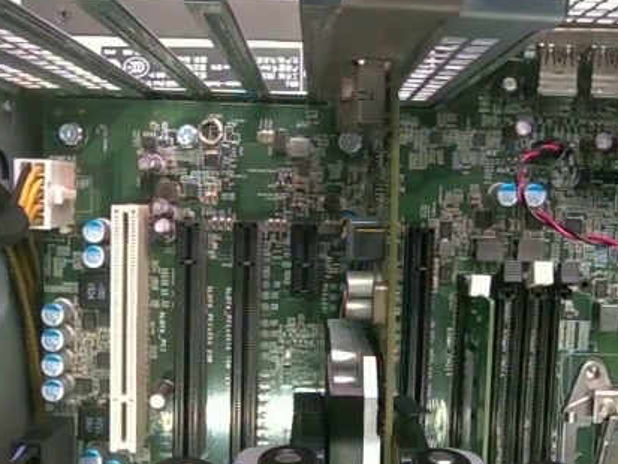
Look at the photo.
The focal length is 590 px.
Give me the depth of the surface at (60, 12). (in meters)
0.119 meters
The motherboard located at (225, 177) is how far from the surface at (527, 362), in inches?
5.1 inches
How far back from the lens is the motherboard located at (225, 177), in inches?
8.4 inches
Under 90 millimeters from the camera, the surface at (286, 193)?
no
